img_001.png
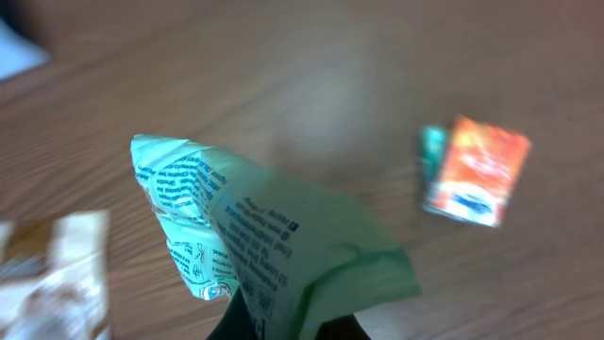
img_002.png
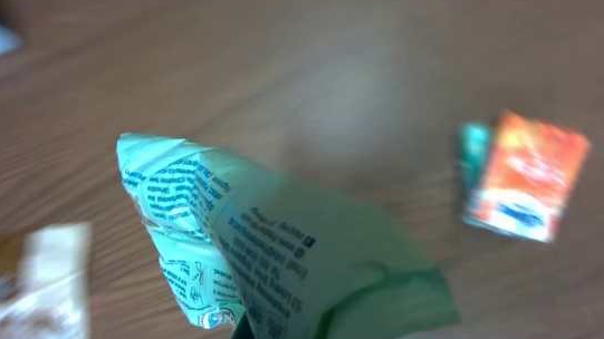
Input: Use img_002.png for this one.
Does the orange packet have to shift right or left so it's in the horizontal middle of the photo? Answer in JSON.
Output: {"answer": "left"}
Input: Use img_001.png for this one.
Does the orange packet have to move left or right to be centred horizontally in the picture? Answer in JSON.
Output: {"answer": "left"}
